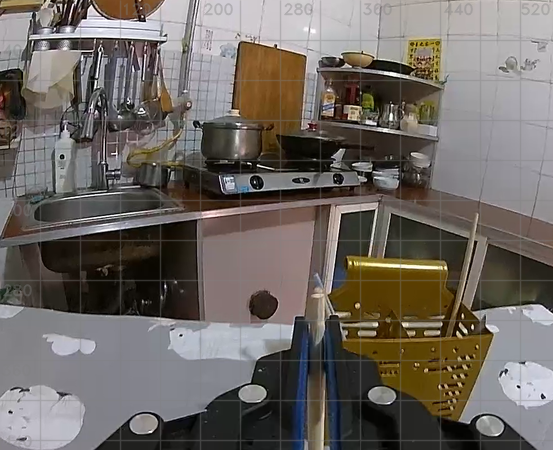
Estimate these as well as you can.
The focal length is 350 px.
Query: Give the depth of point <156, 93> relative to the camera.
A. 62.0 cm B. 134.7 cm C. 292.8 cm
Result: B
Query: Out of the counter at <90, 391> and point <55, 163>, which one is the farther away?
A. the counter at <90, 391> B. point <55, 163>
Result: B
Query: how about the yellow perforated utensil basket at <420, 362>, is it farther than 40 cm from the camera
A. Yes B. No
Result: B
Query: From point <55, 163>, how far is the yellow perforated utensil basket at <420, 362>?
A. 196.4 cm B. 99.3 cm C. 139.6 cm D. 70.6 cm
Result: C
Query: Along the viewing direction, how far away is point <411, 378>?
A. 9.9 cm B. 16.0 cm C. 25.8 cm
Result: C
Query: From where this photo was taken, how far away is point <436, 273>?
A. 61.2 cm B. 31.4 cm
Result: B
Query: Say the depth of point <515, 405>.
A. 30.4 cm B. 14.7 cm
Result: A
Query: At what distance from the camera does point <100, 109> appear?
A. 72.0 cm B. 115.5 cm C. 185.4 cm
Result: B
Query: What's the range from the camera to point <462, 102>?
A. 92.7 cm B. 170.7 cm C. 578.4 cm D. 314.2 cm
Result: B
